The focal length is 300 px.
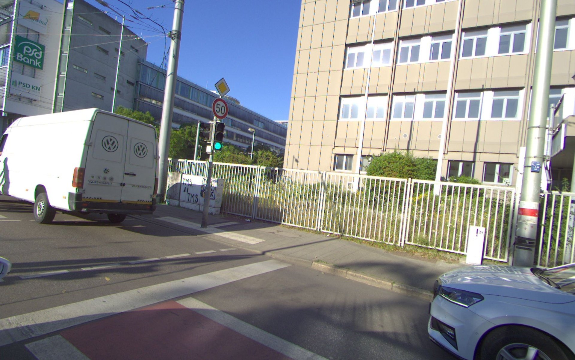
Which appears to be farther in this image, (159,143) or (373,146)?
(373,146)

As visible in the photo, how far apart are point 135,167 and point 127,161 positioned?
8.9 inches

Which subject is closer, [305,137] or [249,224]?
[249,224]

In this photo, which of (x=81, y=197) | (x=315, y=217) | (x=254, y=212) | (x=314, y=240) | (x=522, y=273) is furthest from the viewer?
(x=254, y=212)

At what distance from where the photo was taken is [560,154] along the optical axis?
5.77m

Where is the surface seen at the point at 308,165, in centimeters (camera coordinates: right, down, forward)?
(195, -212, 2886)

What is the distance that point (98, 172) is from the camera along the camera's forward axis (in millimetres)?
6112

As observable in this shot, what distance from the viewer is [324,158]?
28062 mm

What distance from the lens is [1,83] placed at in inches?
1795

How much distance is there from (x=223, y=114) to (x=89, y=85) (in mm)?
51570

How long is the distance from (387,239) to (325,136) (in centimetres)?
2028

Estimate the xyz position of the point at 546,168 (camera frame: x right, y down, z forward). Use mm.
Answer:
(5710, -409, 6545)

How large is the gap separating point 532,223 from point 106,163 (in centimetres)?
921

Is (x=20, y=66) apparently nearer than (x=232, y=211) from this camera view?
No

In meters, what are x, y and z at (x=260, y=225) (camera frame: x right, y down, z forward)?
(-0.95, 1.22, 10.12)

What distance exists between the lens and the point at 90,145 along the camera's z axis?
598 centimetres

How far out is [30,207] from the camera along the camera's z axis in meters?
8.57

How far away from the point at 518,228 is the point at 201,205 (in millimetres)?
10234

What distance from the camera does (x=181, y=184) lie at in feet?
40.4

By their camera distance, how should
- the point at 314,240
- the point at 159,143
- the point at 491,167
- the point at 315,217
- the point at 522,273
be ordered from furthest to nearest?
the point at 491,167, the point at 315,217, the point at 314,240, the point at 159,143, the point at 522,273

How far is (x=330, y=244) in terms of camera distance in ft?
26.5

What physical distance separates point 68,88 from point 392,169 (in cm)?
5226

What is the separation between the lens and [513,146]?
2104cm
